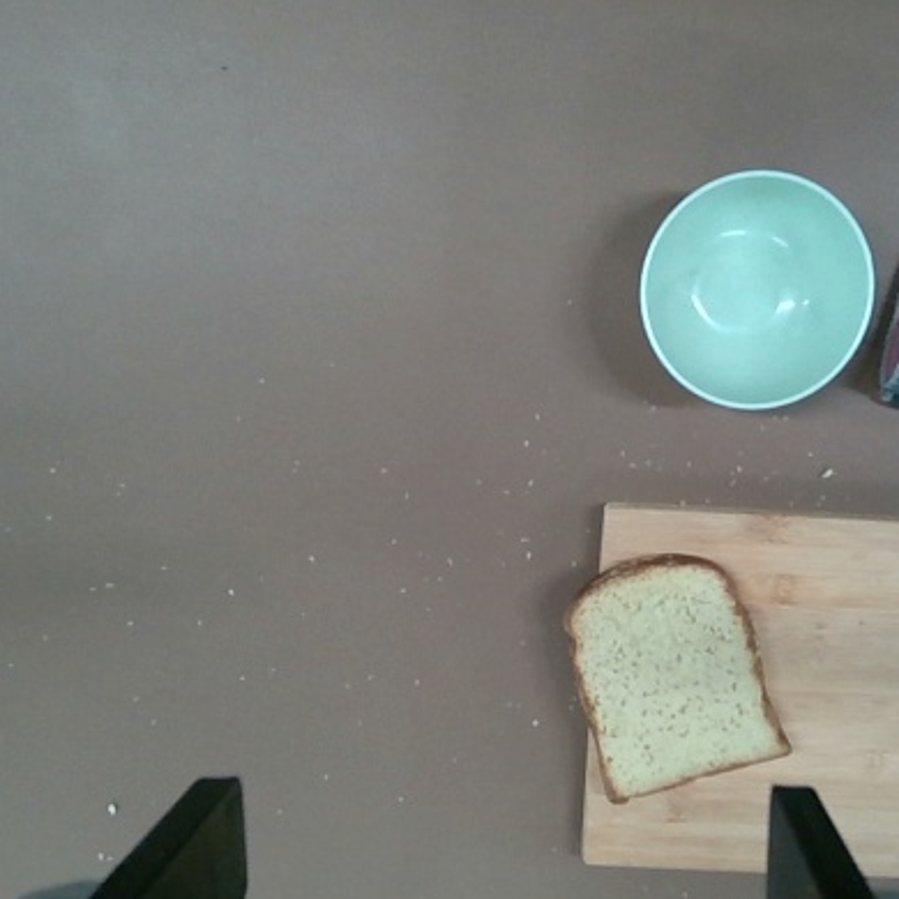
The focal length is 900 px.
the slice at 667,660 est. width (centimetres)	10.5
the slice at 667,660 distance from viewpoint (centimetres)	52.0
